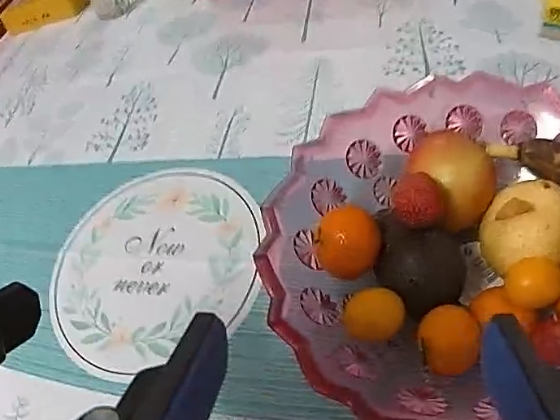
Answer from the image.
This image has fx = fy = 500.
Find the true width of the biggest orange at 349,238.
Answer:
1.5 inches
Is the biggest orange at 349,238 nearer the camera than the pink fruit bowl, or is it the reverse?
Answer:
the biggest orange
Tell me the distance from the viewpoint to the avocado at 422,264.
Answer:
11.4 inches
